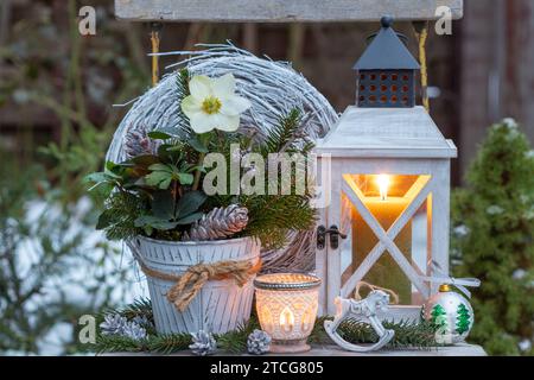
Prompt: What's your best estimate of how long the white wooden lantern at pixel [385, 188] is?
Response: 36 cm

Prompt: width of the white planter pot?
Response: 14 cm

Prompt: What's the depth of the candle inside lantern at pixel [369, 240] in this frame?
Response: 151 cm

